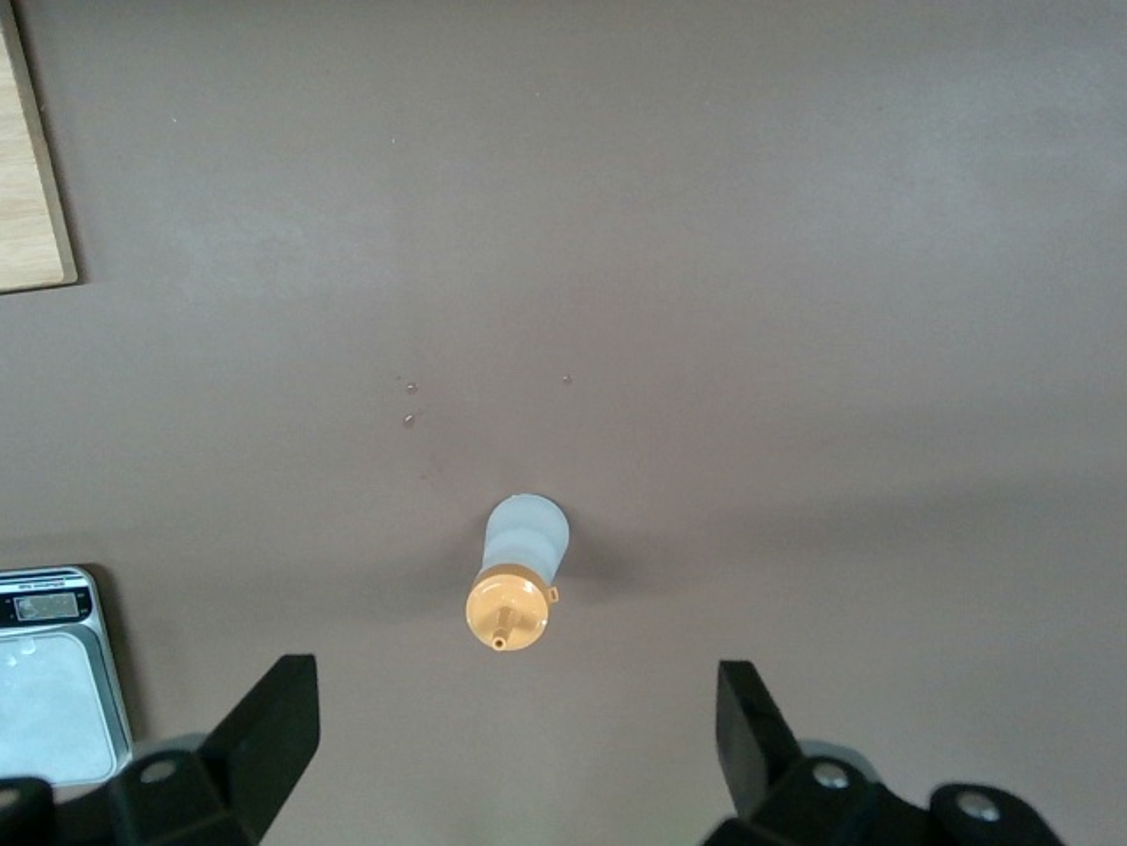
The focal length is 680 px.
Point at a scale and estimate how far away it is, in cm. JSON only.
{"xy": [64, 727], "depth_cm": 59.6}
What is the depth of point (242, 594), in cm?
60.8
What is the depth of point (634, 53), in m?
0.516
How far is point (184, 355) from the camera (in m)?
0.569
